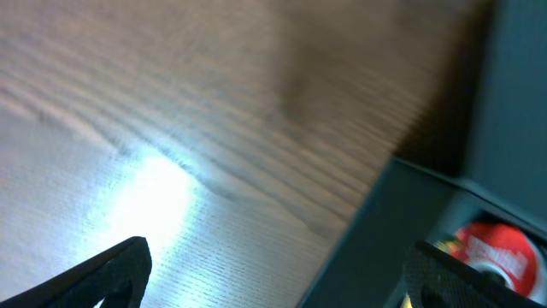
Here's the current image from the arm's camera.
Q: Depth to point column 337, row 70, please.
A: The camera is 207 mm from point column 337, row 70.
Q: Is point column 343, row 96 out past 100 mm from the camera? True or false?
A: True
Q: I'd like the distance from the camera to point column 227, row 145.
A: 214 mm or so.
